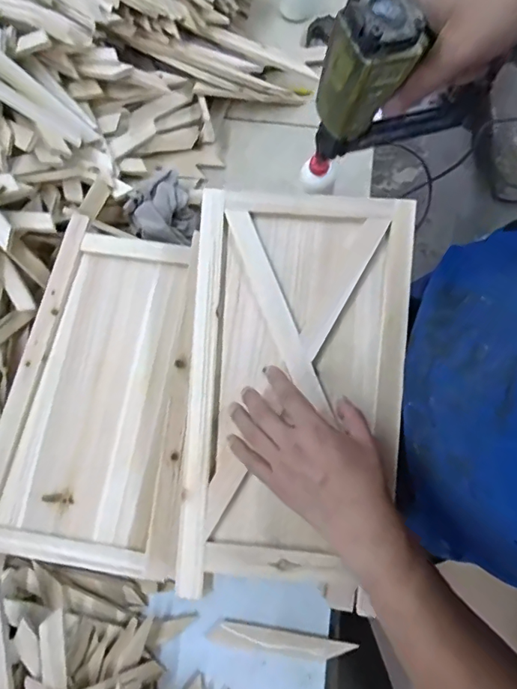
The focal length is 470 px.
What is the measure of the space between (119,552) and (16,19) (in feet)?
2.49

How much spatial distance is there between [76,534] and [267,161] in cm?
64.6

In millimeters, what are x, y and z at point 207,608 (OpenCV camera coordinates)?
(-70, 360, 639)

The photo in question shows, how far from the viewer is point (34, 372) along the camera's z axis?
0.62 meters

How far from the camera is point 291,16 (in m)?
0.86

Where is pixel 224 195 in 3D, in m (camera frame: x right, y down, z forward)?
(-0.041, -0.180, 0.567)

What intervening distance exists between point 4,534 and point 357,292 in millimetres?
518

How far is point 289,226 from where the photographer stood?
56.1 centimetres

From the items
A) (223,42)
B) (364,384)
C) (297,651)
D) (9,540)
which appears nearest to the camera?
(364,384)

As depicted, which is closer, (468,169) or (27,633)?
(27,633)

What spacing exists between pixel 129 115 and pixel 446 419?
0.69 meters

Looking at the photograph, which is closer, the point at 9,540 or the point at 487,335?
the point at 487,335

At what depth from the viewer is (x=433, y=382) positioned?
0.41m

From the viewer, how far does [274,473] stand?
424 millimetres

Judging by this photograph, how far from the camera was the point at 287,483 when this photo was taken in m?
0.42

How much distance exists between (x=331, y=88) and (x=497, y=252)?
0.23m

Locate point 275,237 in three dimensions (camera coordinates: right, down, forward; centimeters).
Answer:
(2.0, -12.7, 55.8)

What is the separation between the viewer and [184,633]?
0.62m

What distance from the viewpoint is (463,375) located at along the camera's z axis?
365mm

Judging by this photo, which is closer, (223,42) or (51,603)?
(51,603)

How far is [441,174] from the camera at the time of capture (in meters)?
1.46

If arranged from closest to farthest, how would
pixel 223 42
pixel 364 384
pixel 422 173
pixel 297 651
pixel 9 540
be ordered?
1. pixel 364 384
2. pixel 9 540
3. pixel 297 651
4. pixel 223 42
5. pixel 422 173

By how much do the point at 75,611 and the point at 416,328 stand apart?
0.56 m
